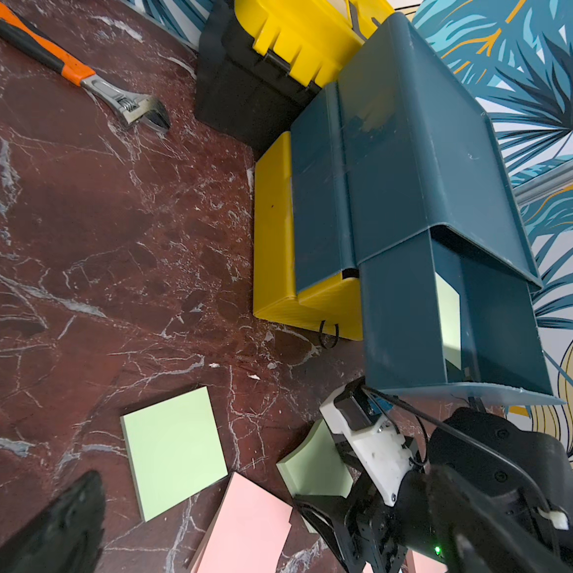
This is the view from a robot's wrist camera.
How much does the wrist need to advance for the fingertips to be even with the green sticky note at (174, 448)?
about 5.4 in

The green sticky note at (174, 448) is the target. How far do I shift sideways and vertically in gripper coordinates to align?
3.1 in to the left, then 6.0 in down

